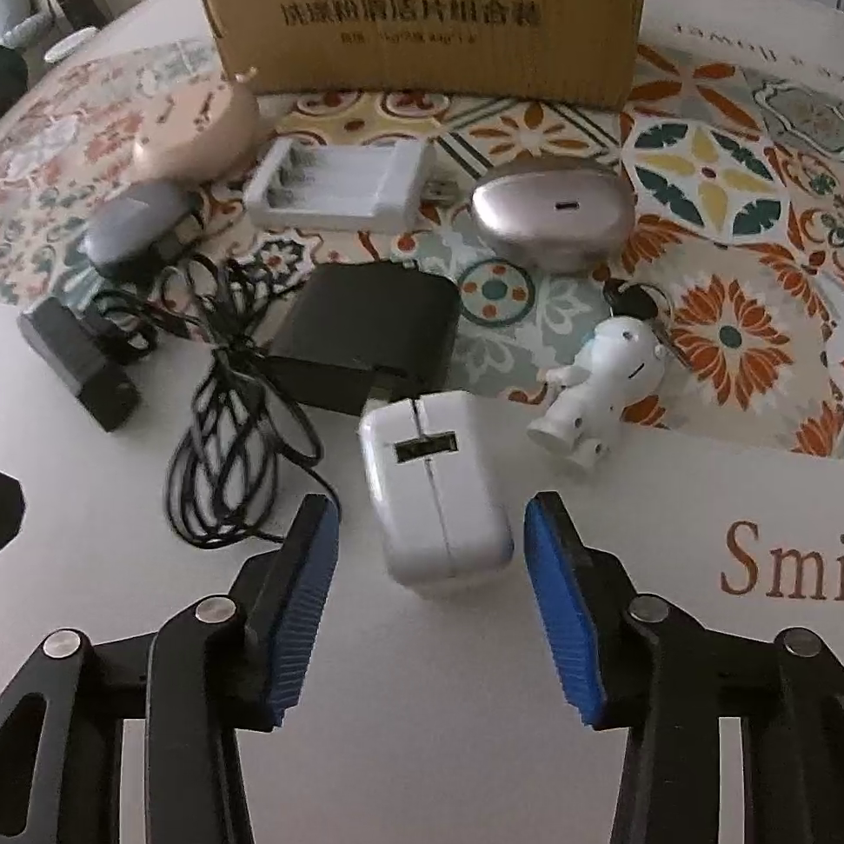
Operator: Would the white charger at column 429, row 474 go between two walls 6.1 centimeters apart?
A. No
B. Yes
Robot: B
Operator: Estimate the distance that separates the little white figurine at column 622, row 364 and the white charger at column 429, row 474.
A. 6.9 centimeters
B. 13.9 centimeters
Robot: A
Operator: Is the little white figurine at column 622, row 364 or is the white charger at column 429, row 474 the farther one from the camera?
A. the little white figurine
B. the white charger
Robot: A
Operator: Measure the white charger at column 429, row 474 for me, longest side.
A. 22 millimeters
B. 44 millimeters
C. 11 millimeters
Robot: B
